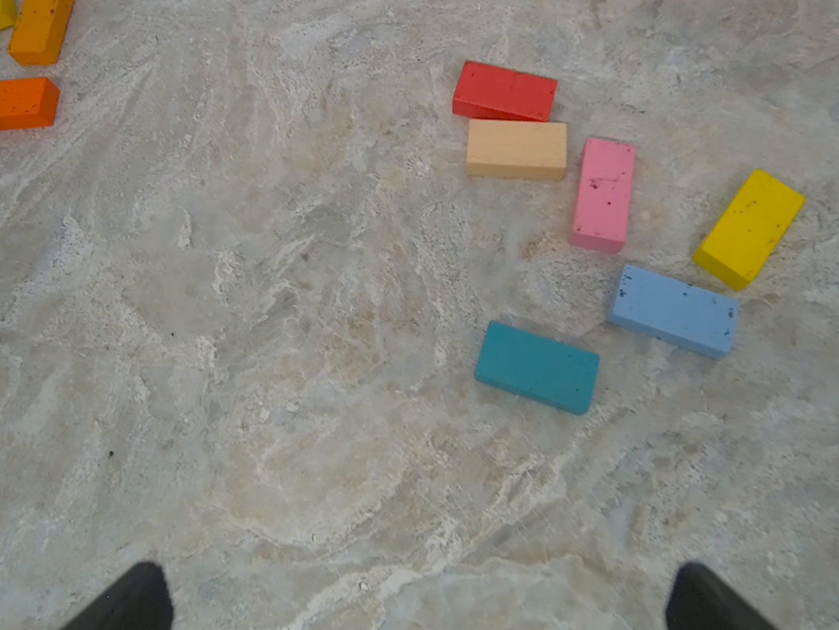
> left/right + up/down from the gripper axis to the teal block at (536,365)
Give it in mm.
Move 57 millimetres right and 71 millimetres down.
